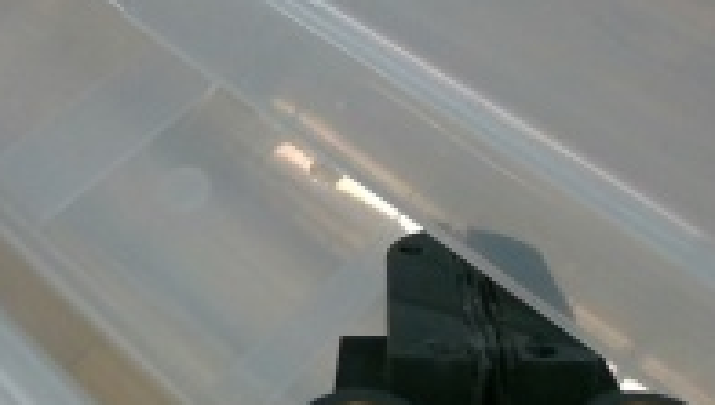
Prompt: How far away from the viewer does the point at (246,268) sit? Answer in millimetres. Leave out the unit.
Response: 301

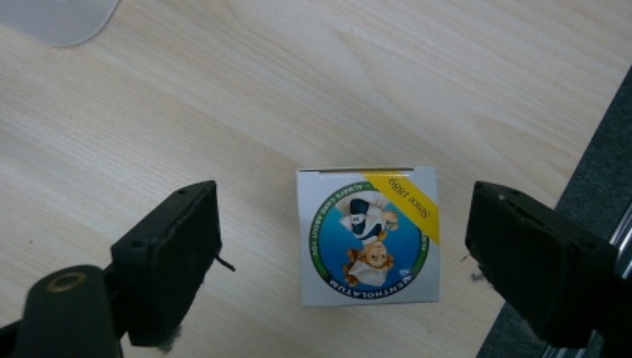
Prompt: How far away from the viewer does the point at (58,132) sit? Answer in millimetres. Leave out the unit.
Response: 168

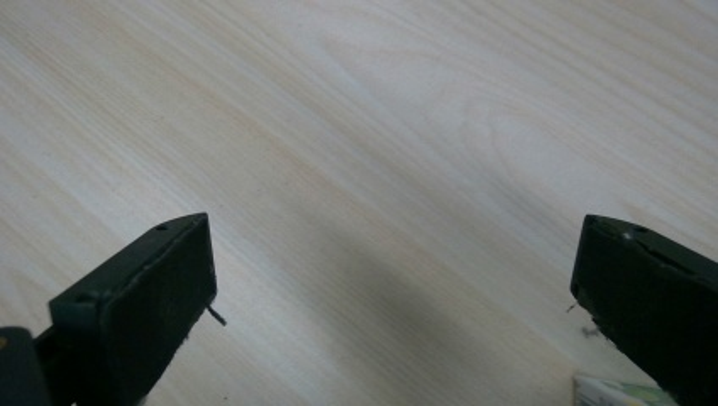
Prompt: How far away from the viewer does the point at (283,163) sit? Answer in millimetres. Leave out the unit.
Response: 171

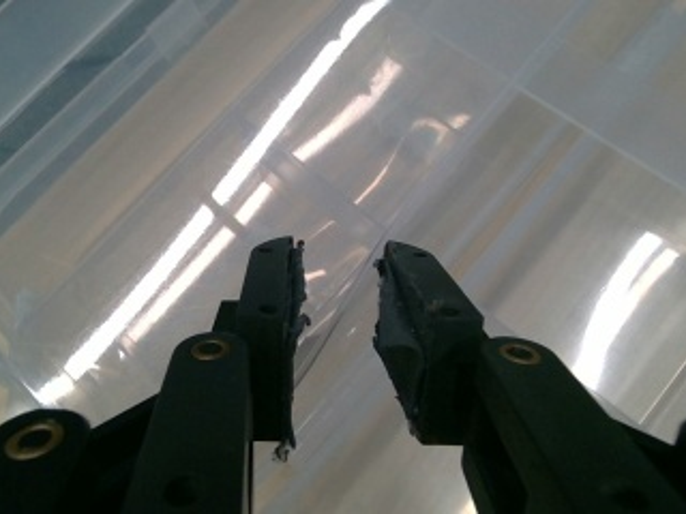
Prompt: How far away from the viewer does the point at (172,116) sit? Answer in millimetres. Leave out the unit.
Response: 295

